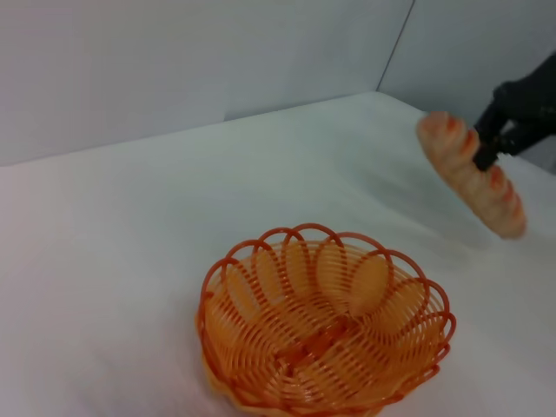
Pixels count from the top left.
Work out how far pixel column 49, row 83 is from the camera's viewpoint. Estimated at 39.9cm.
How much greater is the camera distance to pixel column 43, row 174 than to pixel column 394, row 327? The gap is 7.0cm.
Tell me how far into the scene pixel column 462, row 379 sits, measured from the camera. The depth is 34.6cm.
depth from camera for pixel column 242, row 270 It's about 31.4cm away.
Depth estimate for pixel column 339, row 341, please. It's about 32.8cm away.
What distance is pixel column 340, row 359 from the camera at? Maybe 31.6cm.
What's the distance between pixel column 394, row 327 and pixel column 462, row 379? About 5.5cm apart.
